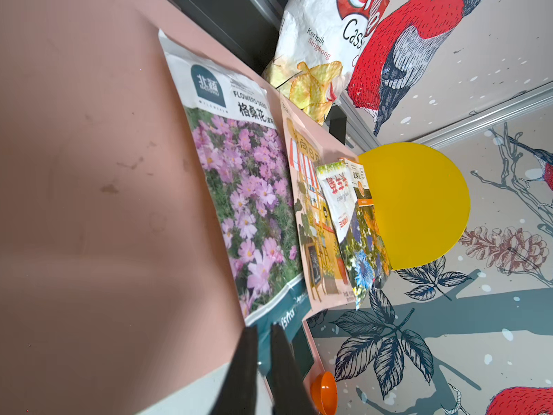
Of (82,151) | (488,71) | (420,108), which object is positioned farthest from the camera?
(420,108)

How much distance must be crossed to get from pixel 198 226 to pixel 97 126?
0.187 feet

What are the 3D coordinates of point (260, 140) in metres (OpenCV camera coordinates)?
(-0.012, -0.045, 0.165)

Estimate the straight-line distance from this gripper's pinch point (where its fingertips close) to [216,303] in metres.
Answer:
0.028

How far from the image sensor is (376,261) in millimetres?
322

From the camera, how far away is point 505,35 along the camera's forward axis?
0.447m

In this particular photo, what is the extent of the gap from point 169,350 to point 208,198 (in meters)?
0.067

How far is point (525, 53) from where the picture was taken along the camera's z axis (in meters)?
0.494

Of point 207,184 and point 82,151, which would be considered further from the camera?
point 207,184

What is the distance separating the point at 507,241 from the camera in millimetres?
629

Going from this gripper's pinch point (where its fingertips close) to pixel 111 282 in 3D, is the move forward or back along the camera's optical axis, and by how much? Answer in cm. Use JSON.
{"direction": "back", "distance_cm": 1.8}

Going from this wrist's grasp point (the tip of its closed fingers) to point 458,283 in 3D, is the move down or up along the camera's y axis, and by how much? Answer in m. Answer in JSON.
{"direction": "down", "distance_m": 0.146}

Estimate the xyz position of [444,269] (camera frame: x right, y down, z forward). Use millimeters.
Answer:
(478, 164, 697)

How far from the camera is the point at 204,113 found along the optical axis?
0.126 m

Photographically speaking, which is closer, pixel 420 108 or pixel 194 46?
pixel 194 46

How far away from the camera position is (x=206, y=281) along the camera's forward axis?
108mm

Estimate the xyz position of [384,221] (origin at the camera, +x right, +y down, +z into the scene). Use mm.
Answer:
(183, 22, 411)

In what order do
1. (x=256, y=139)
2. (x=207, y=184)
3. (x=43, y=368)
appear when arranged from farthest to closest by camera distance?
(x=256, y=139), (x=207, y=184), (x=43, y=368)

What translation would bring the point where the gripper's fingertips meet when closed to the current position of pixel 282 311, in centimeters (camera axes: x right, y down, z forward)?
(0.9, 0.9, 4.3)

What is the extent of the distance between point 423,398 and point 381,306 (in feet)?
0.785

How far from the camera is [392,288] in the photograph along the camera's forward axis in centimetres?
77.0

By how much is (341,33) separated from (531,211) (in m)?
0.688

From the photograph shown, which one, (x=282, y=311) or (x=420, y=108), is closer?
(x=282, y=311)

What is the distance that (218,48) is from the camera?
0.174 m

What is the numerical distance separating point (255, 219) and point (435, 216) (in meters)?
0.346

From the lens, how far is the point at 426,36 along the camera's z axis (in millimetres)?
419

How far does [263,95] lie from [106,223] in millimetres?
152
